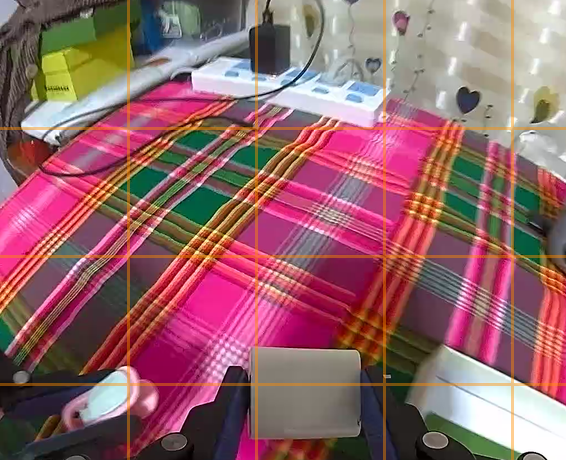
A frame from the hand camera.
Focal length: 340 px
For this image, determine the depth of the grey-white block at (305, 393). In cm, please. 10.8
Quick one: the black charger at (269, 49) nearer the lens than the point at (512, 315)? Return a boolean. false
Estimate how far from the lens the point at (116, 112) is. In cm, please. 42.4
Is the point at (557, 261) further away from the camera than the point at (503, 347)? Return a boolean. true
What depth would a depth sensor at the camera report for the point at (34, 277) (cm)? 23.5
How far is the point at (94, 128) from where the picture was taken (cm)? 39.2
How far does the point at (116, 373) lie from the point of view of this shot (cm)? 11.7
